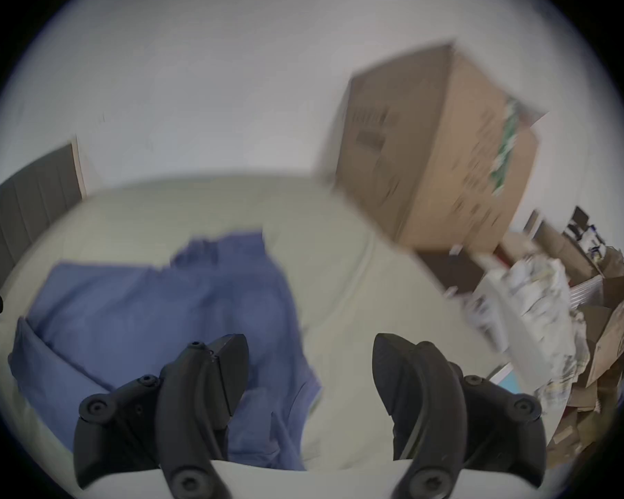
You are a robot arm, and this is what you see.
The distance from the camera to the spot at pixel x=145, y=268 minus the distance to the spot at pixel x=255, y=377 comes out to 0.091 m.
From the look of it, the spot at pixel x=168, y=198 is 0.536 m from the camera.
In this image, the depth of the spot at pixel x=195, y=107 is roughly 0.607 m.
The distance from the spot at pixel x=332, y=259 to the spot at pixel x=255, y=377 is 0.258 m.
